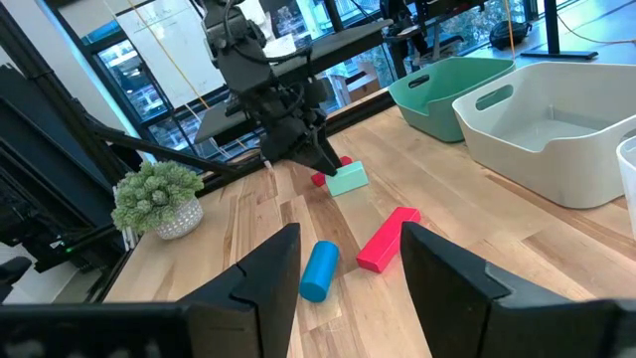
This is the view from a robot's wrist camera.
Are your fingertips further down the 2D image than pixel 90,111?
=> Yes
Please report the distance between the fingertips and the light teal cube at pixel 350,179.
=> 392 mm
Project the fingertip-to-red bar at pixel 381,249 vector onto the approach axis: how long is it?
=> 200 mm
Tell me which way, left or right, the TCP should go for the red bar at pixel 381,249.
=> Right
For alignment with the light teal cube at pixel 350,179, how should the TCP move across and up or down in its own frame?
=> Right by 29 mm, down by 118 mm
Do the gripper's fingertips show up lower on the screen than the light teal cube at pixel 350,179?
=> Yes
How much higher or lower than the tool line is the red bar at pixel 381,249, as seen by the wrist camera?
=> Down by 133 mm
